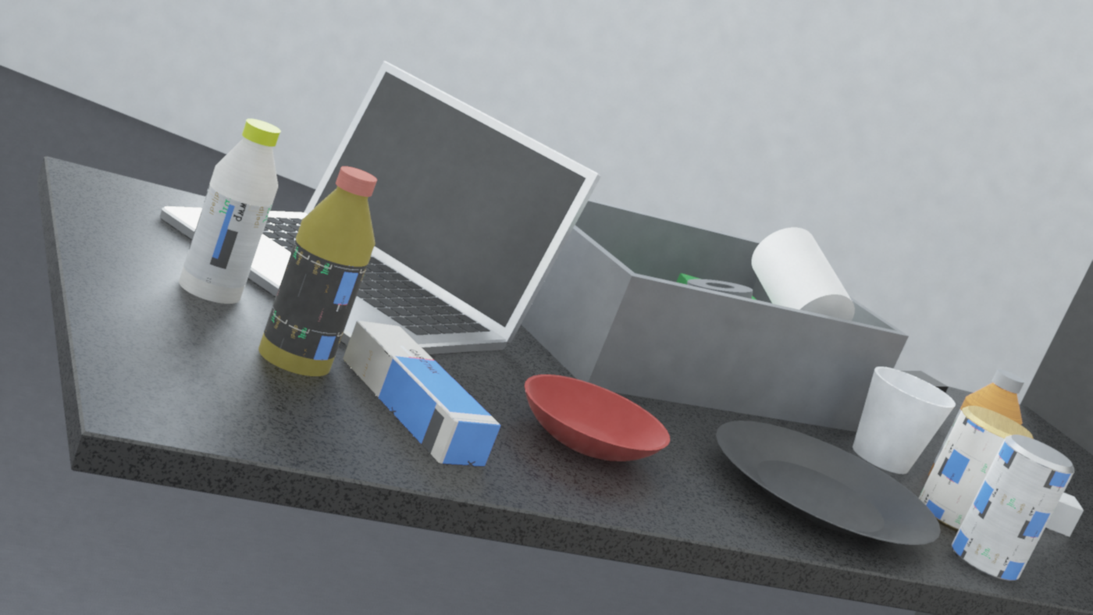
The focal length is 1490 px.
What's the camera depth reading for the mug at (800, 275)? It's roughly 5.2 ft from the lens.
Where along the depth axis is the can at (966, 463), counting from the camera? I'd estimate 4.7 ft.
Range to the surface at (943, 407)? About 5.0 ft from the camera.
